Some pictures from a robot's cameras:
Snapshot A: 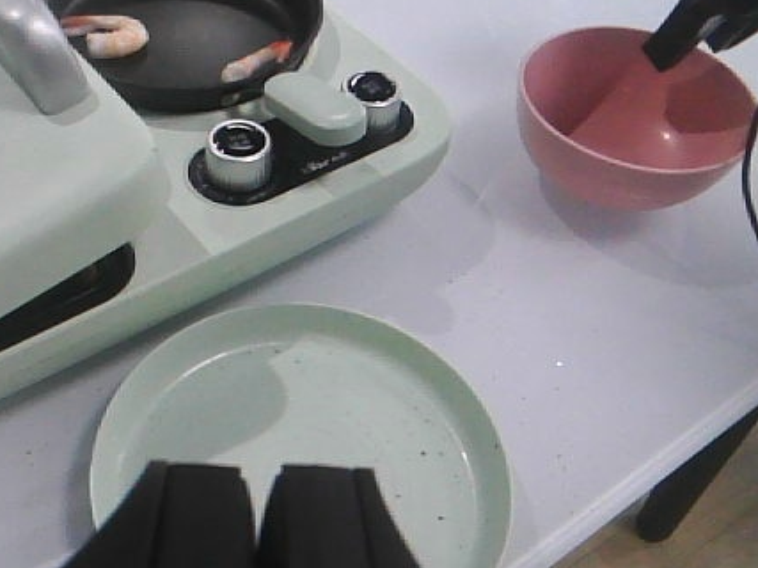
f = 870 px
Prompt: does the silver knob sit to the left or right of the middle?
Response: left

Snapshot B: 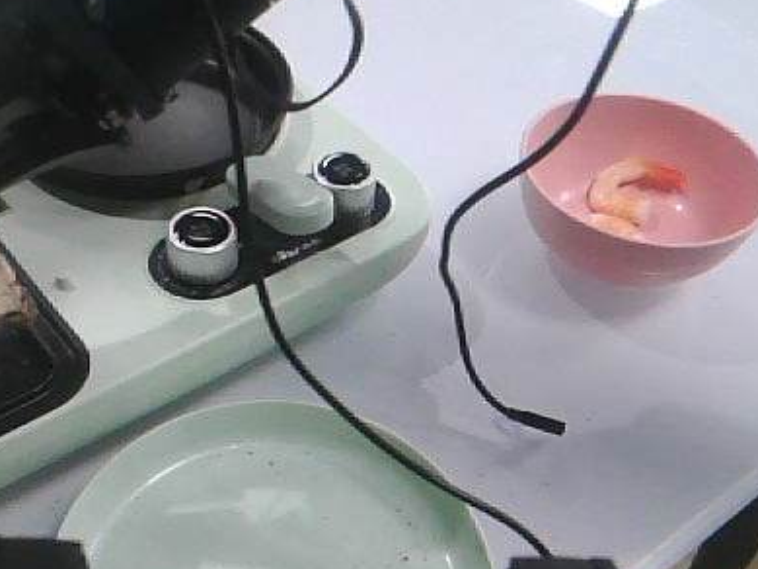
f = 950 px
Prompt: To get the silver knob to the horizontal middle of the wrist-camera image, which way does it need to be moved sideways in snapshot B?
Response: right

